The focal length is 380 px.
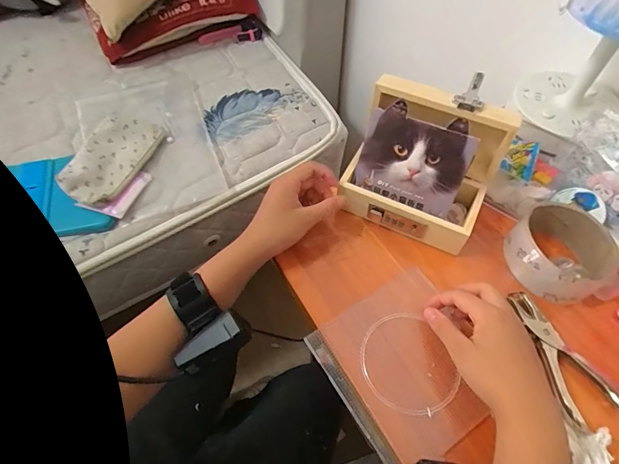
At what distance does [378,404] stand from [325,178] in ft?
0.736

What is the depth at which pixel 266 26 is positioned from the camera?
0.941m

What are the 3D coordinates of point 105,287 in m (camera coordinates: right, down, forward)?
(-0.365, 0.099, 0.674)

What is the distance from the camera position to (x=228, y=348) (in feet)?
1.111

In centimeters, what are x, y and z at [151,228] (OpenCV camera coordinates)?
(-27.4, -0.6, 65.2)

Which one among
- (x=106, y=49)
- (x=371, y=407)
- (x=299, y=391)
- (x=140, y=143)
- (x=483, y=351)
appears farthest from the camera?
(x=106, y=49)

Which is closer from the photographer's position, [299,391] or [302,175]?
[302,175]

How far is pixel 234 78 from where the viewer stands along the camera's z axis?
2.861 ft

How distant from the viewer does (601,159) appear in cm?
39.8

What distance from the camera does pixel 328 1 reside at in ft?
2.809

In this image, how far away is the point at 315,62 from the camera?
95.9 centimetres

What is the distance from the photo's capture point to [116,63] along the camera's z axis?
2.902 ft

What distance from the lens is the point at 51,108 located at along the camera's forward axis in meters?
0.780

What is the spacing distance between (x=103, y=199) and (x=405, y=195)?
1.655 ft

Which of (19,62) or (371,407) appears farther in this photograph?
(19,62)

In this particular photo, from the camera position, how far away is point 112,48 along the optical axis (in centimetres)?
86.2

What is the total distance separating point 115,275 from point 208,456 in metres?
0.342

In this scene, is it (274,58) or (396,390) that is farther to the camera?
(274,58)

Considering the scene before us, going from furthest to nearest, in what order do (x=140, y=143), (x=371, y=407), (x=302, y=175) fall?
(x=140, y=143)
(x=302, y=175)
(x=371, y=407)

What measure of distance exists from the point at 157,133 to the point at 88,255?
0.886 feet

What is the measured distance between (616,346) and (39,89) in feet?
3.484

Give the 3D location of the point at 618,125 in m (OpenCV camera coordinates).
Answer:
(0.304, -0.105, 0.371)

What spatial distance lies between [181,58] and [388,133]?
73.1cm
